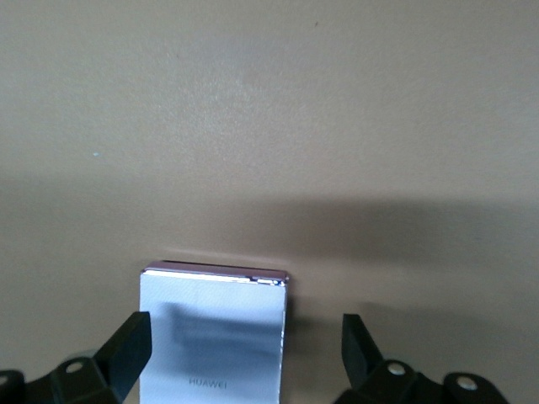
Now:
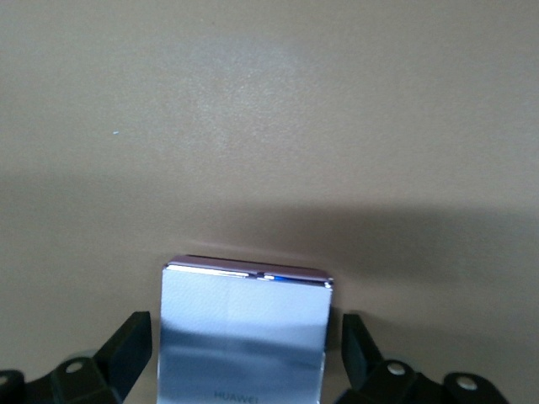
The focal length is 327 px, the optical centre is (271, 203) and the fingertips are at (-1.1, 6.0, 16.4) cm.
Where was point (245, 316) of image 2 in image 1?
[213, 313]
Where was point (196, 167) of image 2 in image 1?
[181, 170]
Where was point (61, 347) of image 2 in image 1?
[55, 346]
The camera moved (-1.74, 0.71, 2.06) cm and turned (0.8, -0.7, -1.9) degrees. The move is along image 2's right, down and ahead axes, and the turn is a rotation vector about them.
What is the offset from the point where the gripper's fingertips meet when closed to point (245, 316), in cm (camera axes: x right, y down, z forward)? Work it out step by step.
Same point in image 1: (213, 313)
Lens distortion: small
Without the rotation = (213, 313) rotated by (-0.8, 0.7, 1.9) degrees = (213, 316)
Parallax in x = 213 − 245 = -32 px
Pixels from centre = 213 − 271 = -58 px
Depth = (focal length × move right − pixels from centre × move ahead) ÷ parallax = (327 × (-1.74) − (-58) × 2.06) ÷ (-32) = (-568.98 − (-119.48)) ÷ (-32) = -449.5 ÷ (-32) = 14.0 cm
Right of the camera = (x − centre x) × depth ÷ focal length = (245 − 271) × 14.0 ÷ 327 = -1.1 cm
Down from the camera = (y − centre y) × depth ÷ focal length = (316 − 203) × 14.0 ÷ 327 = 4.8 cm
Offset = (right, down, depth) − fingertips = (-1.1, 4.8, 14.0) − (-1.1, 6.0, 16.4) = (0.0, -1.2, -2.4) cm
Between the fingers? maybe
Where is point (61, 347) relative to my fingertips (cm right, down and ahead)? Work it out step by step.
Same point in image 1: (55, 346)
Lens distortion: small
Without the rotation = (55, 346) rotated by (-0.8, 0.7, 1.9) degrees = (55, 343)
Parallax in x = 55 − 61 = -6 px, too small to triangulate
Depth by eye ≈ 17.0 cm
Right of the camera ≈ -11.1 cm
Down from the camera ≈ 7.6 cm
Offset = (right, down, depth) − fingertips = (-11.1, 7.6, 17.0) − (-1.1, 6.0, 16.4) = (-10.0, 1.6, 0.6) cm
Between the fingers? no
